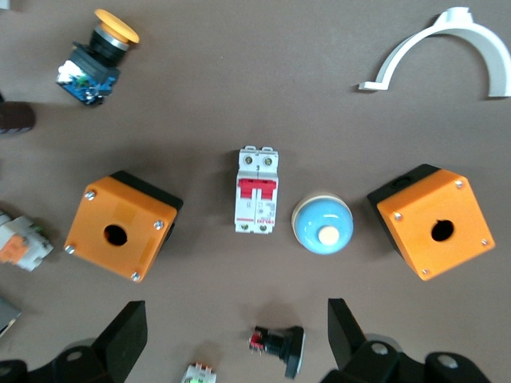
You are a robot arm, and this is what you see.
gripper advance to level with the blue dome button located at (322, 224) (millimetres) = 137
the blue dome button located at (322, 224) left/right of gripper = right
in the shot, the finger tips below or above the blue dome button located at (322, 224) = below
